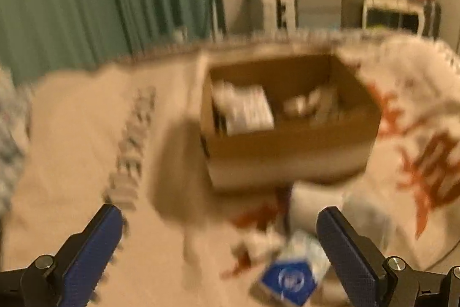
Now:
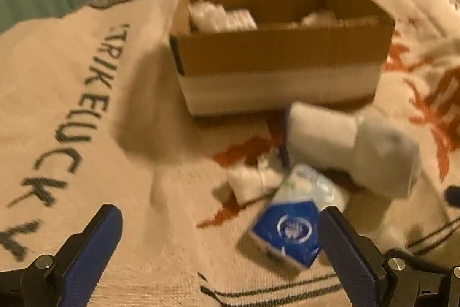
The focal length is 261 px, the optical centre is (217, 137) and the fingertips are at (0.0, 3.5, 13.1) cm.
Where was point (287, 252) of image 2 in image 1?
[286, 296]
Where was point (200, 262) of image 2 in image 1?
[222, 302]
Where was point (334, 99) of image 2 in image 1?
[330, 173]
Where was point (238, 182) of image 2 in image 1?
[250, 243]
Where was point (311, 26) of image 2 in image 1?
[312, 118]
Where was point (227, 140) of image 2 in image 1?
[242, 207]
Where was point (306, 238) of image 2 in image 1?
[300, 287]
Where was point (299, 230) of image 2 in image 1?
[295, 279]
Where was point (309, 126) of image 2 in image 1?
[306, 204]
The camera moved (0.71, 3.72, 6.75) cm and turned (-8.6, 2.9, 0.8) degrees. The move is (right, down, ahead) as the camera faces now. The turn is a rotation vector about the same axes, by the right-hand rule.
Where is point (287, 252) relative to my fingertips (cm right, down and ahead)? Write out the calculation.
Same point in image 1: (286, 296)
Lens distortion: too large to triangulate
Depth by eye ≈ 16.4 cm
Right of the camera ≈ 4.9 cm
Down from the camera ≈ 8.0 cm
Offset = (right, down, depth) - fingertips = (4.9, 8.0, 16.4) - (0.0, 3.5, 13.1) = (4.9, 4.5, 3.3) cm
Would closing now pinch that exact spot? no
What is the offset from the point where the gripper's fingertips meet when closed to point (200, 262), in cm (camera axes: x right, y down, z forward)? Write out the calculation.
Same point in image 1: (222, 302)
Lens distortion: too large to triangulate
Depth by eye ≈ 17.8 cm
Right of the camera ≈ -1.3 cm
Down from the camera ≈ 9.3 cm
Offset = (right, down, depth) - fingertips = (-1.3, 9.3, 17.8) - (0.0, 3.5, 13.1) = (-1.3, 5.8, 4.7) cm
Would closing now pinch that exact spot? no
